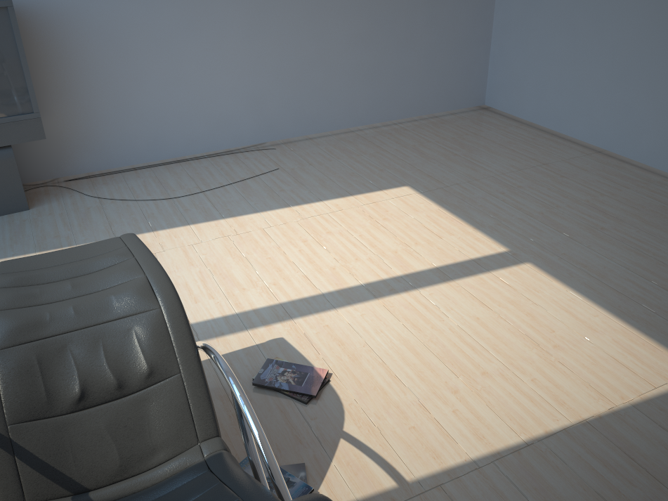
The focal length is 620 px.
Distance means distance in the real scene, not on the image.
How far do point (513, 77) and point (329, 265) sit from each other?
11.7 feet

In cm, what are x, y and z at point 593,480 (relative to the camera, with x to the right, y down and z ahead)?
(99, 88, 238)

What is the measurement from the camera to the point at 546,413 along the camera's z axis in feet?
8.86

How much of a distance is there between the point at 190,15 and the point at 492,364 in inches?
147

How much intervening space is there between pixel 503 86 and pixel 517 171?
1665 millimetres

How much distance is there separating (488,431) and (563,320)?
0.98 metres

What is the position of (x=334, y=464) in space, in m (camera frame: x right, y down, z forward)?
(0.00, 0.85, 2.47)

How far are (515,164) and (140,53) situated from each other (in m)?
3.22

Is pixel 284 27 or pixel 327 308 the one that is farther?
pixel 284 27

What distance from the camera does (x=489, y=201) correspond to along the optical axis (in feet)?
15.3

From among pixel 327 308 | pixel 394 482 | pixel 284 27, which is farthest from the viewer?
pixel 284 27

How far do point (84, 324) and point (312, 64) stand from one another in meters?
4.06

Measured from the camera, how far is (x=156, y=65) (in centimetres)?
509

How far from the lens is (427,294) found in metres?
3.55

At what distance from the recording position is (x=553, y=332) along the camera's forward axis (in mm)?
3212

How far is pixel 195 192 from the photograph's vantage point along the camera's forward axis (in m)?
4.89

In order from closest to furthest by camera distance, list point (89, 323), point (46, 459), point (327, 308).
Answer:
point (46, 459), point (89, 323), point (327, 308)

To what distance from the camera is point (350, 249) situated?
4.03 metres

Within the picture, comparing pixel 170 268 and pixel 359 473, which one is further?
pixel 170 268

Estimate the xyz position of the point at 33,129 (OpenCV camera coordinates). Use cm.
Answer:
(-217, -87, 449)

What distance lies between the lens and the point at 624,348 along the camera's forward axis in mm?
3085

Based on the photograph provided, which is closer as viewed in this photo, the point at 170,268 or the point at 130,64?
the point at 170,268

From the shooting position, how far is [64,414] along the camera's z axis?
203 cm
